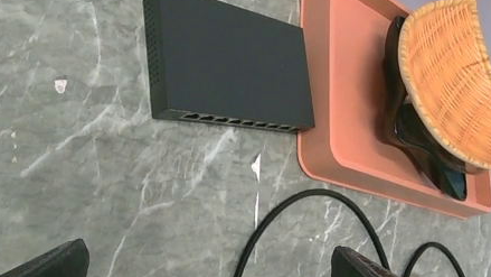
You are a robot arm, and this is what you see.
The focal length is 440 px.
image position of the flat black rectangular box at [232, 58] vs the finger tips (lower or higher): higher
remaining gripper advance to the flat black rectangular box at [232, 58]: 23.9 cm
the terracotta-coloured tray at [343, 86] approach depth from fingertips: 31.0 cm
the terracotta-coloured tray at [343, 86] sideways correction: 12.9 cm right
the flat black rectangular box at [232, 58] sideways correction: 0.9 cm right
